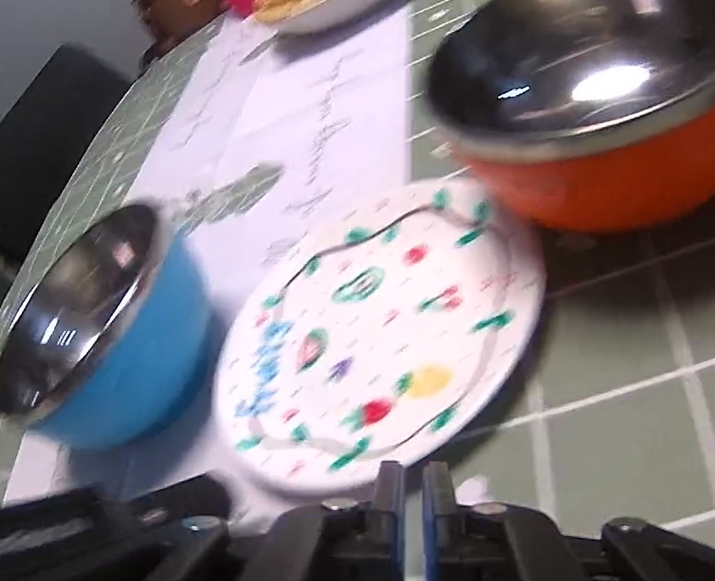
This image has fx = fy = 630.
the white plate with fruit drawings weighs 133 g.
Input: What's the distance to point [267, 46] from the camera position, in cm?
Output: 63 centimeters.
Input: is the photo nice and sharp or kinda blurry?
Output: it's kinda blurry, so the fine details look smeared.
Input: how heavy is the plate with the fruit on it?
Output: 133 g
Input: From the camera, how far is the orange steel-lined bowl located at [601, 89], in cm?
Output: 23 centimeters.
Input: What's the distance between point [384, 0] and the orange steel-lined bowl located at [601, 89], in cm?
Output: 36 centimeters.
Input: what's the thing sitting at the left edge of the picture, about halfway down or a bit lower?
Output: it's a blue bowl with a shiny metal inside.
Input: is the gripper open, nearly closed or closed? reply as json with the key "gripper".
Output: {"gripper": "nearly closed"}
